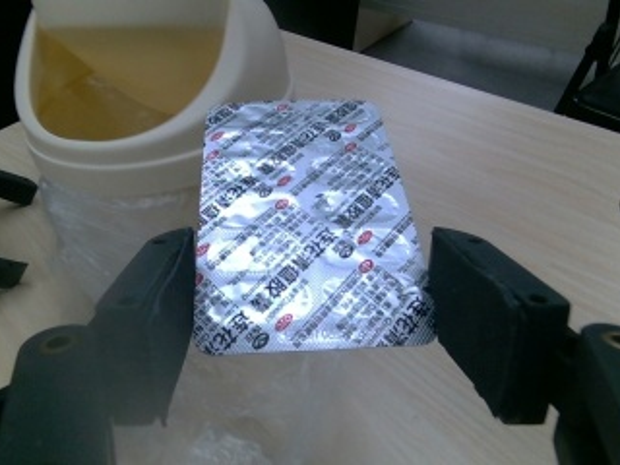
Operator: camera-to-spot at 403,140 minus camera-to-spot at 452,256 in metres?
Robot: 0.312 m
Operator: Next: the spot at 595,171 or the spot at 268,35, which is closer to the camera?
Robot: the spot at 268,35
Operator: Which of the spot at 367,301 and the spot at 159,45 is at the front, depth-wise?
Robot: the spot at 367,301
Operator: The spot at 605,53 — depth in metres?
Robot: 0.893 m
